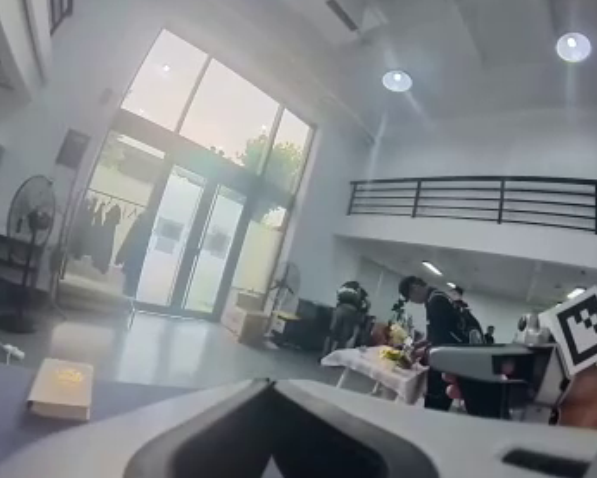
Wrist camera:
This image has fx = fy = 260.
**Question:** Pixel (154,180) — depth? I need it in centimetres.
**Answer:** 348.7 cm

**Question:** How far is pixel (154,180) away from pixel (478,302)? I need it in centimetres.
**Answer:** 784.0 cm

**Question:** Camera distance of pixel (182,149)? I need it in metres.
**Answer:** 3.734 m

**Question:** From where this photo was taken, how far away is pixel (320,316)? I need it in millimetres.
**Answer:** 4694 mm

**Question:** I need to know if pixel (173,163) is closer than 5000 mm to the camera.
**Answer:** Yes

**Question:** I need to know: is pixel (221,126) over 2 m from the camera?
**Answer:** Yes

